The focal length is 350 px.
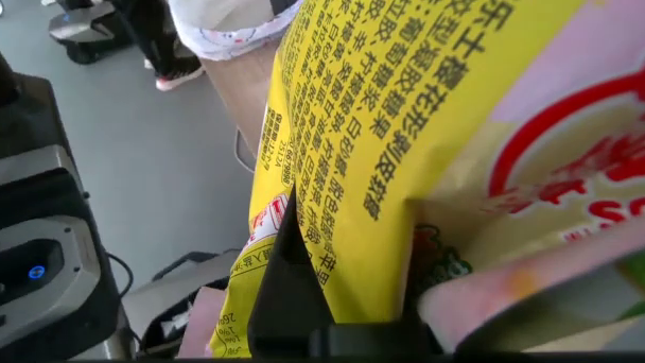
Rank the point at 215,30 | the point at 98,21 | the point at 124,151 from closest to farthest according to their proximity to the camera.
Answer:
the point at 215,30 → the point at 124,151 → the point at 98,21

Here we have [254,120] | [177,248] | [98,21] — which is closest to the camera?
[254,120]

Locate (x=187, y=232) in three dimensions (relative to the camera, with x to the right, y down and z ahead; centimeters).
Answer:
(-50.0, 19.0, 127.5)

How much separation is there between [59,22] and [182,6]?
1.936 meters

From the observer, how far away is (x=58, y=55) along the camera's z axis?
206.9cm

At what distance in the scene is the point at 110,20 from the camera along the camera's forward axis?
1968 mm

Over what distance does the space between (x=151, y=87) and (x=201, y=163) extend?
0.664 meters

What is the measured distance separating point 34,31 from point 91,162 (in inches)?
58.18

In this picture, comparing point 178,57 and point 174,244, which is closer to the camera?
point 174,244

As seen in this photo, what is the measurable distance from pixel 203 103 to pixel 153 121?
0.251m

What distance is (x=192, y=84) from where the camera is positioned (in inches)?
69.22

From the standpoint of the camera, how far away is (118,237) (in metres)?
1.290

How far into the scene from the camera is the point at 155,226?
4.268 feet

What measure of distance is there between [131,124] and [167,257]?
0.786 m

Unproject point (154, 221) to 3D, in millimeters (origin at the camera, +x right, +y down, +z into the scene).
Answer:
(-644, 152, 1317)

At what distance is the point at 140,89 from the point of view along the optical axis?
1.793 m

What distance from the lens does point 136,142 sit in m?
1.575

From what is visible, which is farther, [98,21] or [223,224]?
[98,21]

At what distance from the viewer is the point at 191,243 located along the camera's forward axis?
124.9 cm

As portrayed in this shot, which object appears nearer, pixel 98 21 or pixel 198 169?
pixel 198 169

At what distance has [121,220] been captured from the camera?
133.3 cm

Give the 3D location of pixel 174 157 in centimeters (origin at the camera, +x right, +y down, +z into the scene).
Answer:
(-64.3, -10.5, 149.4)

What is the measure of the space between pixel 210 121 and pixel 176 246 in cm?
61.8
